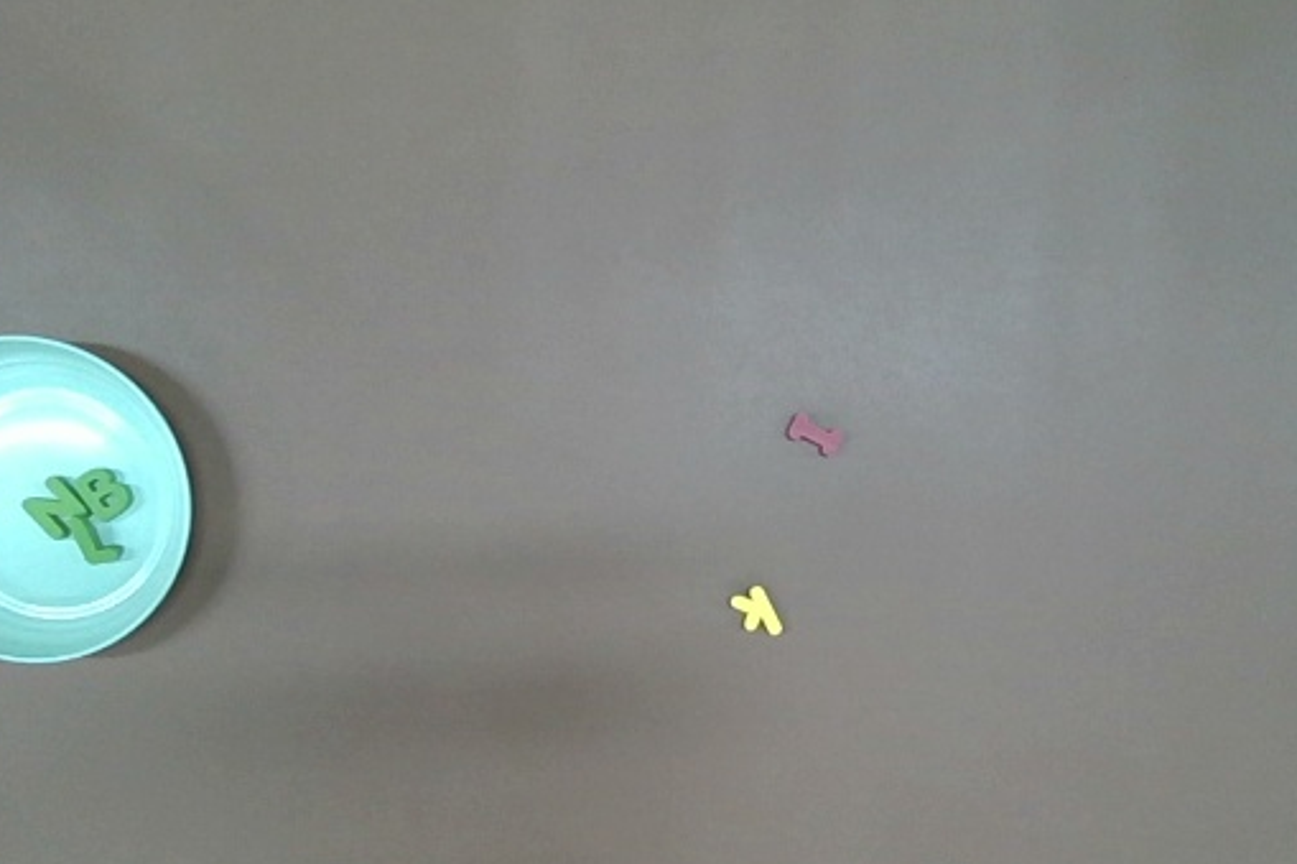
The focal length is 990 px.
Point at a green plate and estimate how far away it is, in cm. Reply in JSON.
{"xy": [29, 409], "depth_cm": 56.8}
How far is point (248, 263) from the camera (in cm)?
56.5
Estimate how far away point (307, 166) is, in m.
0.558
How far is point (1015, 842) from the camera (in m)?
0.614
